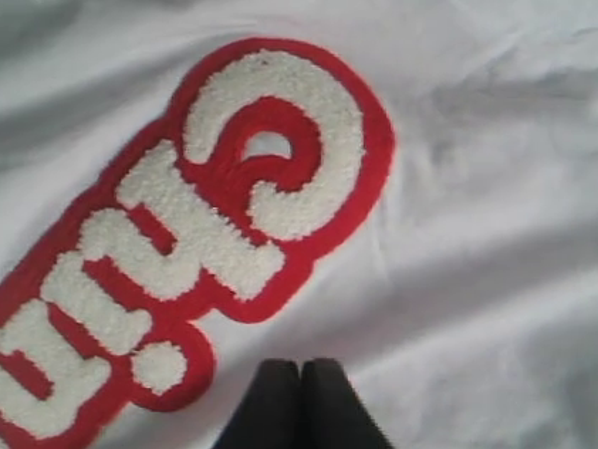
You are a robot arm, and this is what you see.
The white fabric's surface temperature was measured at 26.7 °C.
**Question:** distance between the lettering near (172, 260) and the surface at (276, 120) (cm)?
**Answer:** 6.3 cm

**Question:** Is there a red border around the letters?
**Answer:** Yes, there is

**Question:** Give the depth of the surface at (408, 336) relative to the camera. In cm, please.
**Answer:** 25.4 cm

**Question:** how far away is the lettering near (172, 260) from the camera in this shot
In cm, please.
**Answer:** 24.7 cm

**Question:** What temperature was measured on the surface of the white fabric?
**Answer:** The white fabric's surface was measured at 26.7 °C.

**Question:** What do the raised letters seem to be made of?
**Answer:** They seem to be made of fuzzy, looped yarn, like chenille.

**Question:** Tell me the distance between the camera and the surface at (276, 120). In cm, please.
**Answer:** 25.4 cm

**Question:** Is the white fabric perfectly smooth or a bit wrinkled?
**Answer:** A bit wrinkled

